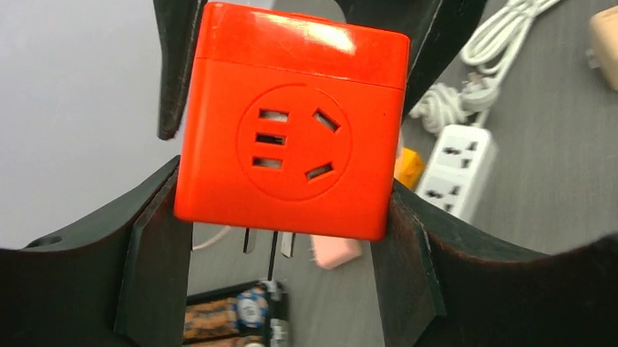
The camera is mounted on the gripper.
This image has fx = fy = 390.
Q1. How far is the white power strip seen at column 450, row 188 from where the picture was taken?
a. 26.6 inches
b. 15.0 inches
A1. b.

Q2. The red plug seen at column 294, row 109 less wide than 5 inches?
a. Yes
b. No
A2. a.

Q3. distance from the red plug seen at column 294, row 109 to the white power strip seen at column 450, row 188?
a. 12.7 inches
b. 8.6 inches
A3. a.

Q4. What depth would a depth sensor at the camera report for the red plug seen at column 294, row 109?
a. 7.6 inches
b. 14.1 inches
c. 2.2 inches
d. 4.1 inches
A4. d.

